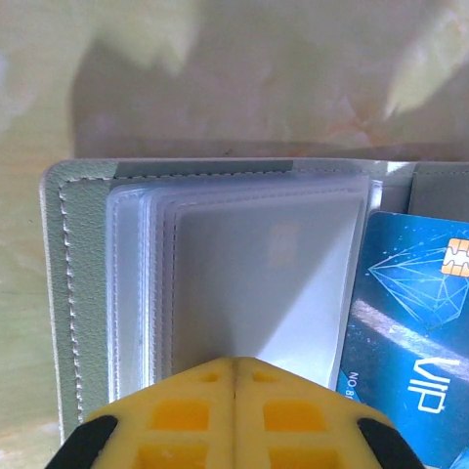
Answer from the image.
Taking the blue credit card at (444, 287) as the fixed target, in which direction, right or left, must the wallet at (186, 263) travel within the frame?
right

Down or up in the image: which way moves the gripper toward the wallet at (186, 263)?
up

